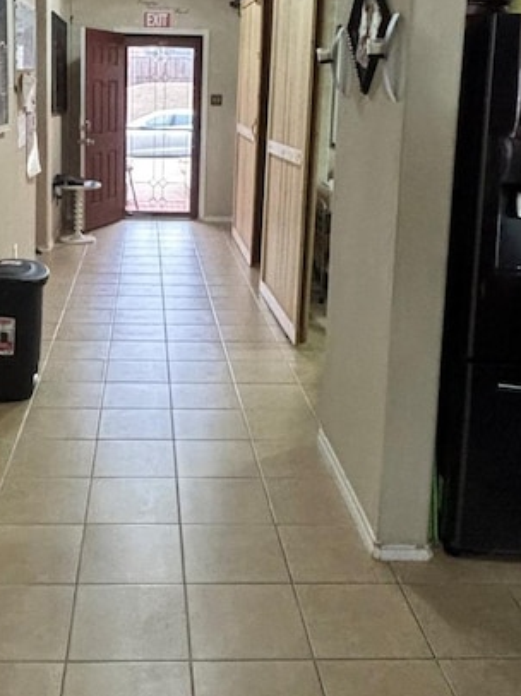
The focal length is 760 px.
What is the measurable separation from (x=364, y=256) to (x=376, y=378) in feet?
1.37

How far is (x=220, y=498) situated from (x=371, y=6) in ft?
5.93

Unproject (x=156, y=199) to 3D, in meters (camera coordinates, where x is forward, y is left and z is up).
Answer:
(8.62, 1.21, 1.73)

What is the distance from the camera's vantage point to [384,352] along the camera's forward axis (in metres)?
2.47

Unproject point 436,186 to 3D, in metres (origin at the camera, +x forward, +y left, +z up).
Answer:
(2.27, -0.52, 0.49)

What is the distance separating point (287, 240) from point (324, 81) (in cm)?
99

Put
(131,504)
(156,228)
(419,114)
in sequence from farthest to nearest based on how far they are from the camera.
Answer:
(156,228)
(131,504)
(419,114)

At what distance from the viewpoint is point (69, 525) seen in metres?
2.66

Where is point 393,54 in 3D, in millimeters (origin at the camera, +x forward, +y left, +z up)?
(2261, -410, 902)

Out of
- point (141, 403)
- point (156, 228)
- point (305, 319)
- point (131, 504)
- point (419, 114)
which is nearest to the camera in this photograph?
point (419, 114)

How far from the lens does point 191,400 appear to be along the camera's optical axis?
3.67 m

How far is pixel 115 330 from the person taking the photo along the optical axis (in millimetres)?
4528

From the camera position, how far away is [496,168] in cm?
223

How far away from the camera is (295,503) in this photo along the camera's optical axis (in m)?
2.91

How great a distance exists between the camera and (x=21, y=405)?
3.49 metres

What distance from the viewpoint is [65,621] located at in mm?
2236

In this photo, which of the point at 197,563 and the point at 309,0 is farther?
the point at 309,0

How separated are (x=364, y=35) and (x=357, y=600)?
69.9 inches

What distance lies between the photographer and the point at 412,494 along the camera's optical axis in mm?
2577

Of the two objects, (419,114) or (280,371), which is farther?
(280,371)

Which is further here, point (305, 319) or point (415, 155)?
point (305, 319)

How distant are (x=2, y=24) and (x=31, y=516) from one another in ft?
8.72

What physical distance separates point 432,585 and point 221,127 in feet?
20.3
